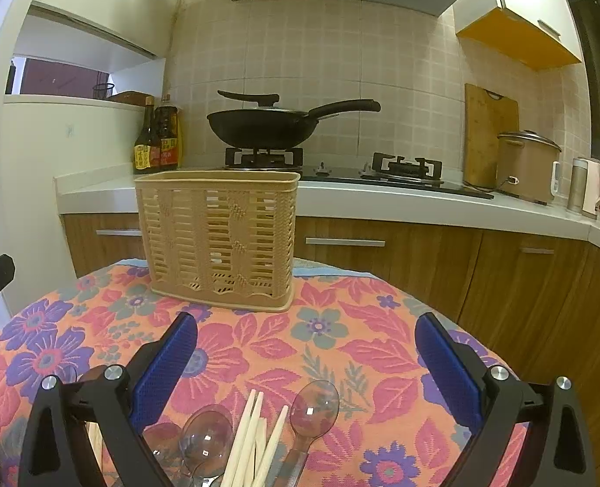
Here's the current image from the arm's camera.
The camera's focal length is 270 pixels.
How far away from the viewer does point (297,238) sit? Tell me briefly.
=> 48.2 centimetres from the camera.
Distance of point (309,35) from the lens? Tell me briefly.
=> It's about 82.9 centimetres away.
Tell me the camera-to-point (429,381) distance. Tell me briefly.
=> It's about 19.6 centimetres away.
